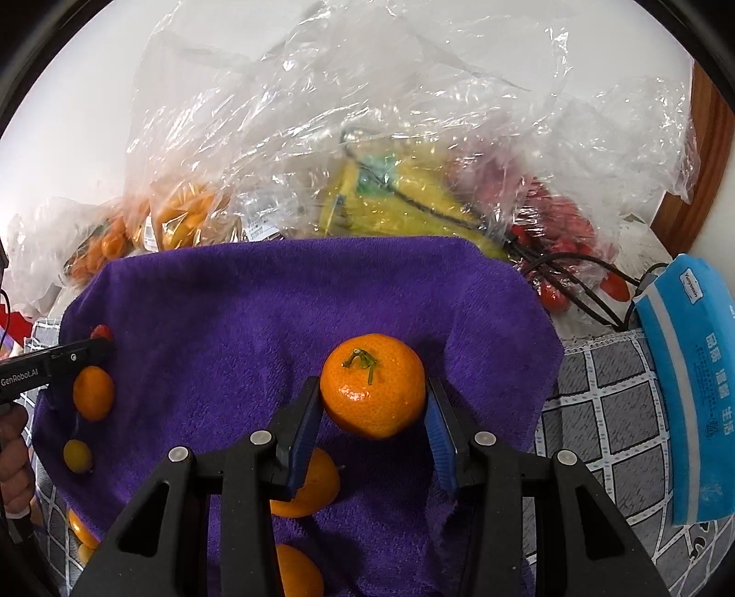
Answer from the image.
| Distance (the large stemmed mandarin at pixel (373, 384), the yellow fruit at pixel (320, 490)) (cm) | 4.7 |
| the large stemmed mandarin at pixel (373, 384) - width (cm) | 4.0 |
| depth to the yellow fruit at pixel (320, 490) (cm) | 9.1 |
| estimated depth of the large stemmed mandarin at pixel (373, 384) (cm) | 9.8 |
